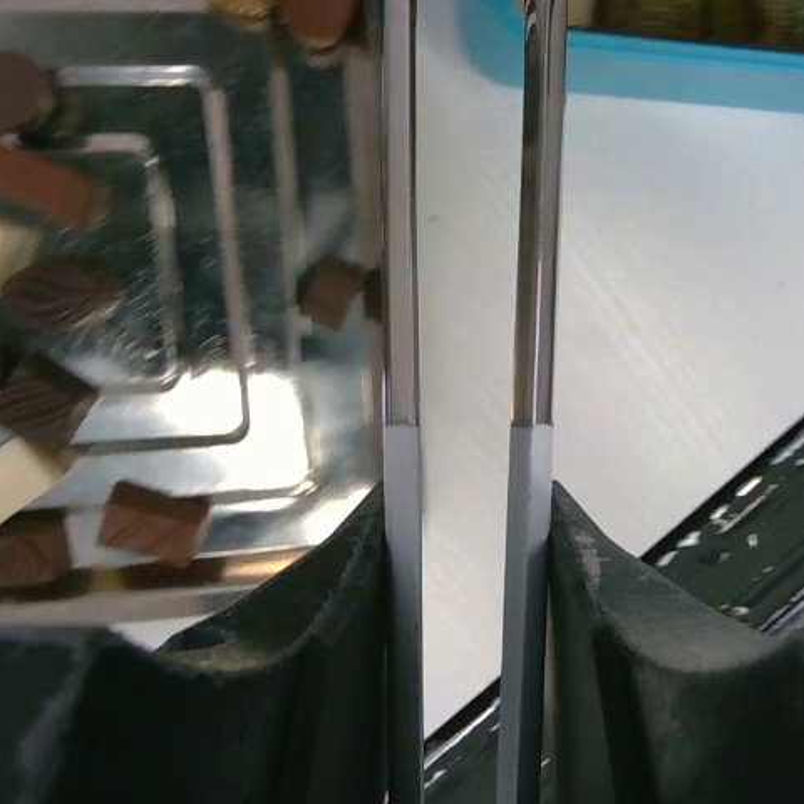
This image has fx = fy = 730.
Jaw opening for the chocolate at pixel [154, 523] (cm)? 2.3
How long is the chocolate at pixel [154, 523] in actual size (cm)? 3.5
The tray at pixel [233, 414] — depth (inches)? 10.6
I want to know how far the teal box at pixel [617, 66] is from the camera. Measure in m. 0.227
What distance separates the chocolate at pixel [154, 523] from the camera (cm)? 25.7
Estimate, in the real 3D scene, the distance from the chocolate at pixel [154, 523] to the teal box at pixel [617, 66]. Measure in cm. 22.0
